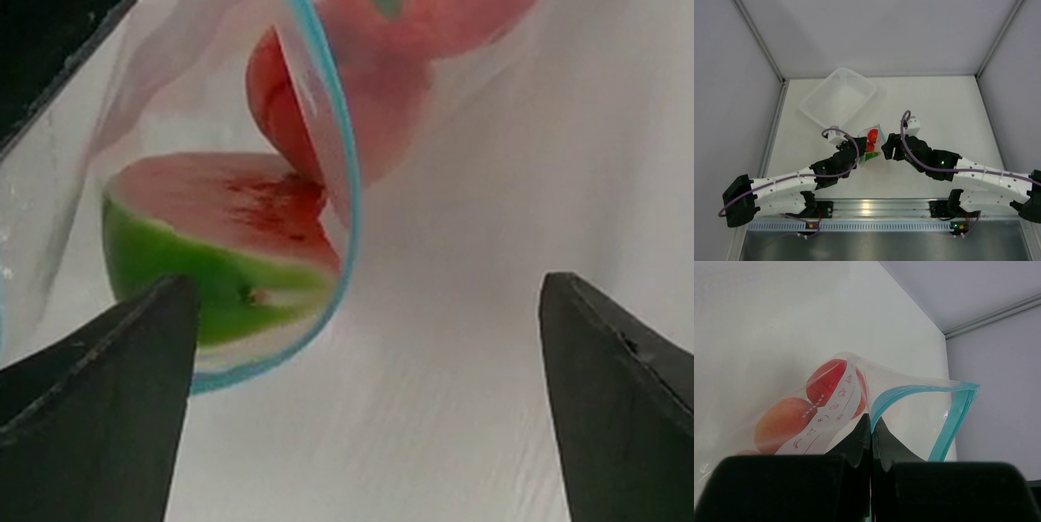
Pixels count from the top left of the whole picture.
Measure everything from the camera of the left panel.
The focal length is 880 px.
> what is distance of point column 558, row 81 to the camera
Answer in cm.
32.9 cm
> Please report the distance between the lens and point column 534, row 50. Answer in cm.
33.5 cm
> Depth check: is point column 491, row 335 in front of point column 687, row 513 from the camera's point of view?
No
